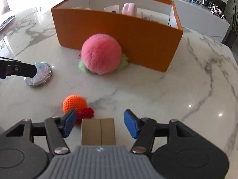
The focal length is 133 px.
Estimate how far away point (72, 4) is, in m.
0.340
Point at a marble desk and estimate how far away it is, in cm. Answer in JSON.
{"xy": [191, 85], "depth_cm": 26.7}
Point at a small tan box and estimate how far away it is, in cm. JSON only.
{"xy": [98, 131], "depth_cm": 16.0}
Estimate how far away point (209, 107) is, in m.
0.227
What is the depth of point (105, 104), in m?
0.249
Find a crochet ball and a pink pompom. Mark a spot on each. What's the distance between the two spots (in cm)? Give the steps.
Crochet ball: pixel (74, 103), depth ≈ 20.9 cm
Pink pompom: pixel (100, 54), depth ≈ 24.1 cm
Gap across the image ≈ 9.5 cm
Depth gap = 24.1 − 20.9 = 3.2 cm
Distance = √(gap across the image² + depth gap²) = √(9.5² + 3.2²) = 10.0 cm
